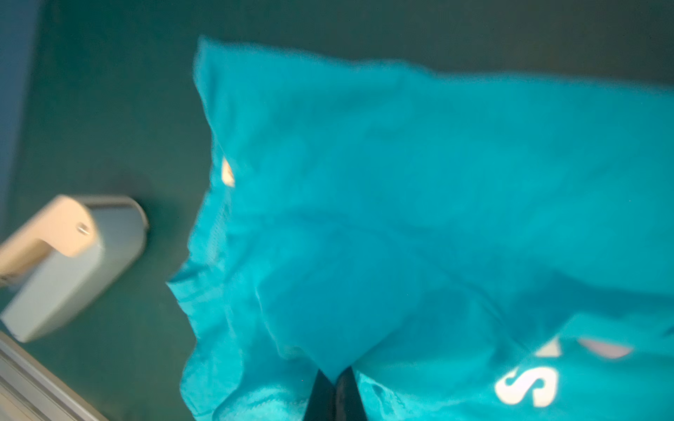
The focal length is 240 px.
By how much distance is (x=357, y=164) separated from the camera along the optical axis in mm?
143

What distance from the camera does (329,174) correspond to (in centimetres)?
14.5

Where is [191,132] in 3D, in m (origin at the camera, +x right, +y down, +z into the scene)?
(-0.110, -0.062, 0.180)

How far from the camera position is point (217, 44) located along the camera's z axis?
0.169 m

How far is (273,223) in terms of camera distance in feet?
0.501

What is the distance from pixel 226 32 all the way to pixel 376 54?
0.358ft

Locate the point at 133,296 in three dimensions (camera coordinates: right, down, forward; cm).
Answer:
(-17.7, 6.4, 20.7)

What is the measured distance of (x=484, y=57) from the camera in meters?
0.135

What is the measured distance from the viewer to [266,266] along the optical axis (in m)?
0.146

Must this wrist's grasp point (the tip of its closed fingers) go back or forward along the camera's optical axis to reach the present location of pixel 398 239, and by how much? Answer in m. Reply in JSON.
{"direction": "forward", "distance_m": 0.047}

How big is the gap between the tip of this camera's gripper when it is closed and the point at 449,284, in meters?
0.080

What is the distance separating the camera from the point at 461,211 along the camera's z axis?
0.134 meters

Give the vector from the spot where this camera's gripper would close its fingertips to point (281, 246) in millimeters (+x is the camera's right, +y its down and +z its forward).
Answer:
(-32, -35, 52)

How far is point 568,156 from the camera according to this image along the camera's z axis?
0.124m

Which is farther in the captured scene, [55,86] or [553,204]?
[55,86]

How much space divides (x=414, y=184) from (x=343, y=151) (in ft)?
0.151

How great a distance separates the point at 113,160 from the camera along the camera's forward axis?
0.199m

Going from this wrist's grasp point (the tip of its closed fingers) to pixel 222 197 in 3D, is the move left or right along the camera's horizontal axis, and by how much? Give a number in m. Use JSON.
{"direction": "left", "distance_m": 0.081}

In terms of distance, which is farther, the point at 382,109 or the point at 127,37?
the point at 127,37

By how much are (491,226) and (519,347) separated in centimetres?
6.2

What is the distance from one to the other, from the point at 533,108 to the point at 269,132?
0.151 meters

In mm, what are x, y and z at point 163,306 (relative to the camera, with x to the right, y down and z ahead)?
(-147, 70, 201)

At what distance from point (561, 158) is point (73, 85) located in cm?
36.1

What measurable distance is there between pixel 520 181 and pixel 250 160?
0.158 metres
